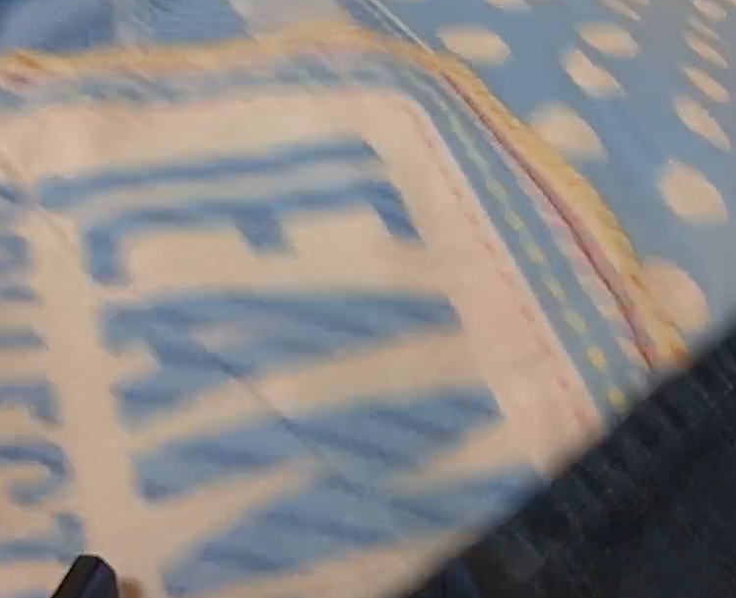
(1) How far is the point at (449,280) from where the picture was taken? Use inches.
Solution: Depth: 6.7 in.
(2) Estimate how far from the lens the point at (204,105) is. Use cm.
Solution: Maybe 20.0 cm.
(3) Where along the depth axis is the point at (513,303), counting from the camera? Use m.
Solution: It's about 0.168 m away.
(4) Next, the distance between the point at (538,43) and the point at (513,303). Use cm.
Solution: 16.4 cm
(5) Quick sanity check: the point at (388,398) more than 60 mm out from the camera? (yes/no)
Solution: Yes
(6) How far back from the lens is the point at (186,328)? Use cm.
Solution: 14.6 cm.
